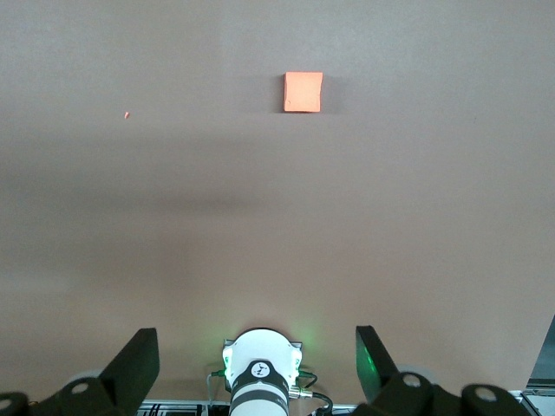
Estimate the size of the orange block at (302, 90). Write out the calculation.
Real span ≈ 6.5 cm
Endpoints: (302, 111), (303, 72)
Apparent span = √((303 - 302)² + (111 - 72)²) = 39 px
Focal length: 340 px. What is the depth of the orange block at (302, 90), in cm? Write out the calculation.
Distance = focal length · real span / apparent span = 340 · 6.5 / 39 = 56.7 cm
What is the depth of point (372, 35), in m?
0.57
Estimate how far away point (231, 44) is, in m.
0.57
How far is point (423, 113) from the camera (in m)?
0.61
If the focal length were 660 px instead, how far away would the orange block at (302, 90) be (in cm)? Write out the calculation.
Distance = focal length · real span / apparent span = 660 · 6.5 / 39 = 110.0 cm
